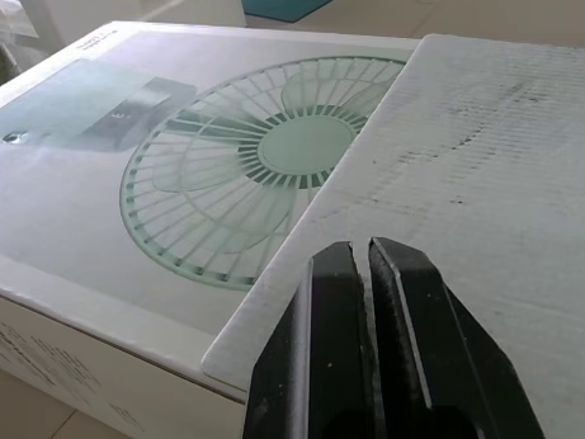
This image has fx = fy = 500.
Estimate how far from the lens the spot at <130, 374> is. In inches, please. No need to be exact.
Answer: 5 in.
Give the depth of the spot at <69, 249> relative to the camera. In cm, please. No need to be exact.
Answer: 14 cm.
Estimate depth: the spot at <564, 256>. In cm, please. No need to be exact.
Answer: 10 cm.
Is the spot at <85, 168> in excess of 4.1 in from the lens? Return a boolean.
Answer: True
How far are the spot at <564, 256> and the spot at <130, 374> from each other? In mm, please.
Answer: 103 mm.
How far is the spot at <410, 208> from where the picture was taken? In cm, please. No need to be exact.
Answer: 12 cm.
